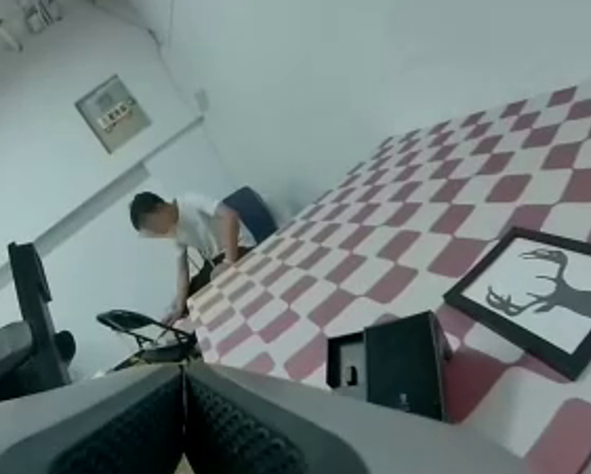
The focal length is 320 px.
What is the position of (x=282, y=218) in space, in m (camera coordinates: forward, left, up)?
(2.736, 0.102, 0.158)

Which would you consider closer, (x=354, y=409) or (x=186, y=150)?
(x=354, y=409)

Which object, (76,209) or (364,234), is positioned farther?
(76,209)

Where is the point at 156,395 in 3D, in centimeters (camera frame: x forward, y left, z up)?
(8.5, 3.9, -4.9)

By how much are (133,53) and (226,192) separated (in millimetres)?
1496

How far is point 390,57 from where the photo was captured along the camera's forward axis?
98.9cm

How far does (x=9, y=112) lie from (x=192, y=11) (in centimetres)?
183.4

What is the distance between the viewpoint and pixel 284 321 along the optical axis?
2.057 feet

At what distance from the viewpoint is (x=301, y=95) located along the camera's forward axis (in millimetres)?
1497

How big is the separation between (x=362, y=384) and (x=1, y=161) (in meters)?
3.00

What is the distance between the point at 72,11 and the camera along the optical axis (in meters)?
1.93

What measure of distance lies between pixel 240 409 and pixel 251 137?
2343 mm

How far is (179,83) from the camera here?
2.42 m

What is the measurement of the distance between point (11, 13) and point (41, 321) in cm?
297.4

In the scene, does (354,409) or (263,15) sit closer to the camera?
(354,409)

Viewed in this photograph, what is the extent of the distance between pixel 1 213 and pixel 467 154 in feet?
9.99

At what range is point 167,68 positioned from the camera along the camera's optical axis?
2365 millimetres

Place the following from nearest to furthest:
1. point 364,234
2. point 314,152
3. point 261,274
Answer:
point 364,234, point 261,274, point 314,152

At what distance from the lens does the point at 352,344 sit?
355 mm

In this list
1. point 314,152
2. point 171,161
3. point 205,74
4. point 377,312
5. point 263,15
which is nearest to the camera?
point 377,312

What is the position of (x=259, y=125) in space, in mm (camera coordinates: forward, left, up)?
(2045, 212, 737)

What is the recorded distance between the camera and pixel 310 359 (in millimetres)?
496

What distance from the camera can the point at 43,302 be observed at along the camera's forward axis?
187mm
